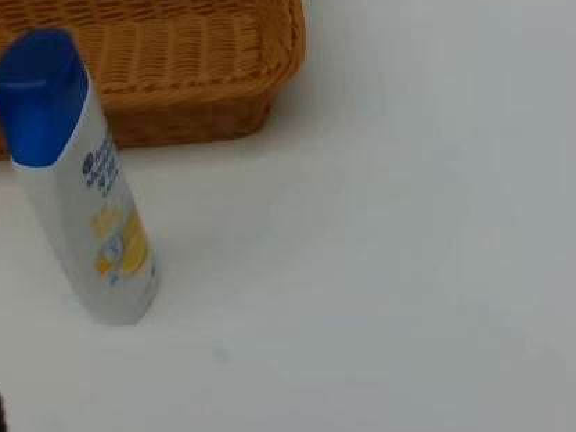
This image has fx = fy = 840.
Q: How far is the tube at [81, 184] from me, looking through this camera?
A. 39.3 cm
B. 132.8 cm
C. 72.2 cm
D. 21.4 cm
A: A
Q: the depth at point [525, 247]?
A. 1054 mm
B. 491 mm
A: B
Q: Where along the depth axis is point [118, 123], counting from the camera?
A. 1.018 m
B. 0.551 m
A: B
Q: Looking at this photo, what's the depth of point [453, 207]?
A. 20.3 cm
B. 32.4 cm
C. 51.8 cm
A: C
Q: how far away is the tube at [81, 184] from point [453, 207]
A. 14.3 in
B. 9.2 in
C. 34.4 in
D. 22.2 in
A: B
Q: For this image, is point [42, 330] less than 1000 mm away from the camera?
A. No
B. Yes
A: B
